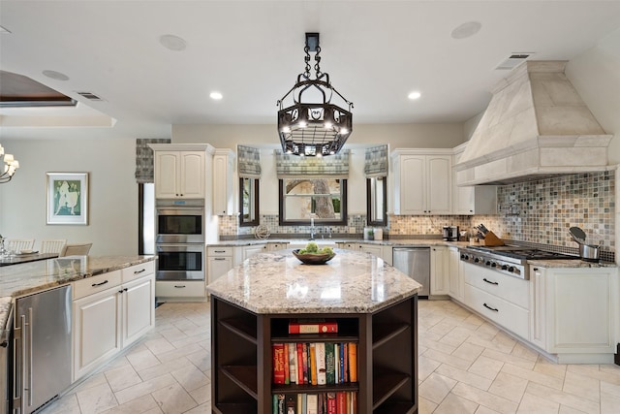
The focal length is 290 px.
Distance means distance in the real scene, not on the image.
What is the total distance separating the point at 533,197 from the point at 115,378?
4.79m

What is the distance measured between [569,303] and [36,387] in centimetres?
417

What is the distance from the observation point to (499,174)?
3168mm

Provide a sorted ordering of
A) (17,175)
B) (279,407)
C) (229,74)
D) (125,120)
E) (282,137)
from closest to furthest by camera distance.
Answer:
(279,407) → (282,137) → (229,74) → (125,120) → (17,175)

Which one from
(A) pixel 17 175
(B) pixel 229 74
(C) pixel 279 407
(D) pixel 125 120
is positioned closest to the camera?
(C) pixel 279 407

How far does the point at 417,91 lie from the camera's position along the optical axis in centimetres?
367

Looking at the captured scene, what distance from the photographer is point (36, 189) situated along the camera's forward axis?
234 inches

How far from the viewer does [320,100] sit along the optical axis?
3.95m

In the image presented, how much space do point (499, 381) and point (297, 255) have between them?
192 centimetres

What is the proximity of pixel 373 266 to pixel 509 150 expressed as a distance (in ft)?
6.24

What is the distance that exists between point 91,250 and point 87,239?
24cm

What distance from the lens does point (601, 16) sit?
7.50 ft

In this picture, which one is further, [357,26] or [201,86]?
[201,86]

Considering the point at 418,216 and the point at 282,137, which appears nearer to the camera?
the point at 282,137

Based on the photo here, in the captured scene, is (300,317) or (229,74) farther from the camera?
(229,74)

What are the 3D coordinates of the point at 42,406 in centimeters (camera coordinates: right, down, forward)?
(-184, 137, 197)

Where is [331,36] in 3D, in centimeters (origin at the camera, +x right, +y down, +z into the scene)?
(19, -149, 250)

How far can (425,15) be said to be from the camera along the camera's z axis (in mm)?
2244

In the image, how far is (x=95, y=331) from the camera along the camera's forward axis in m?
2.34

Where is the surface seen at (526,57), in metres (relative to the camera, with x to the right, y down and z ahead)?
(2.17, -1.49, 2.88)

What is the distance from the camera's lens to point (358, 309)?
1.40 meters

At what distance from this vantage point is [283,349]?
4.86 feet

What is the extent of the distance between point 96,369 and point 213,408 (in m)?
1.44
